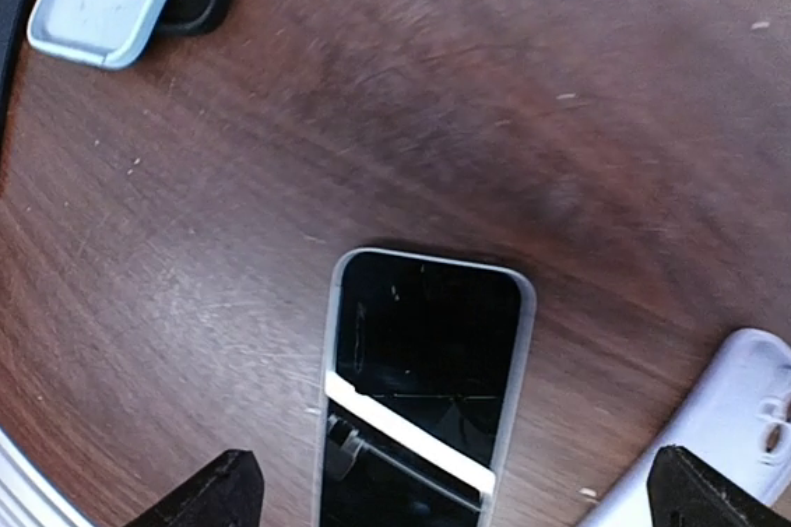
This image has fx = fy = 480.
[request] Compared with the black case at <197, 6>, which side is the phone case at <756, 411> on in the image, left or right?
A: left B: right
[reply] B
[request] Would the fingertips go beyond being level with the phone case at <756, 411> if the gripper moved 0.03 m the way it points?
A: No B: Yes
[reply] A
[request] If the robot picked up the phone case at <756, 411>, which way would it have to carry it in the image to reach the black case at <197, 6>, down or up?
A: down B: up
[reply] B
